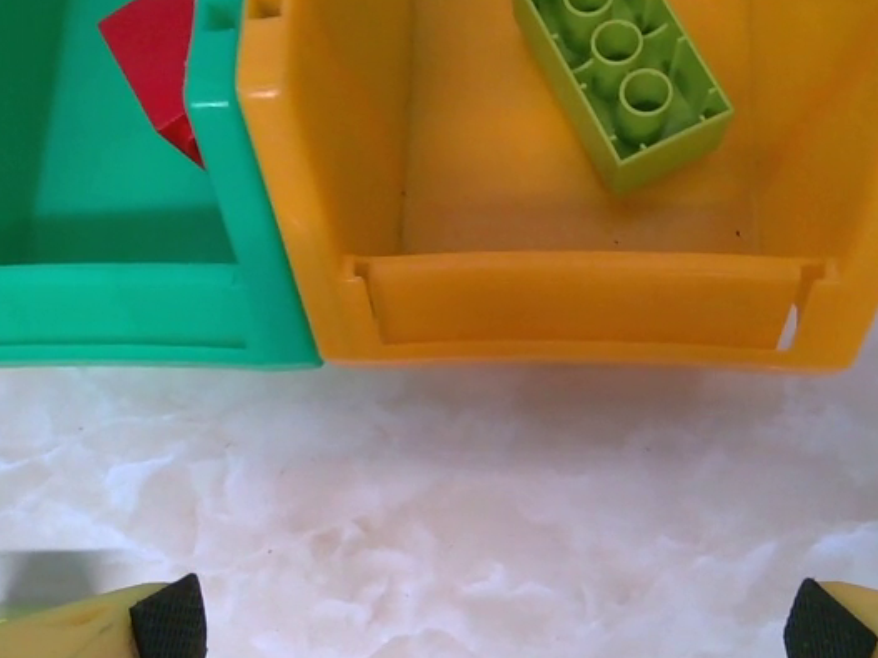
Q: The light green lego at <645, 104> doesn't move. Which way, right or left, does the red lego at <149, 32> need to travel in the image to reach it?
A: right
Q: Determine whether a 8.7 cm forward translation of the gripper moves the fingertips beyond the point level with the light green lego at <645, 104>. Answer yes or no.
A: No
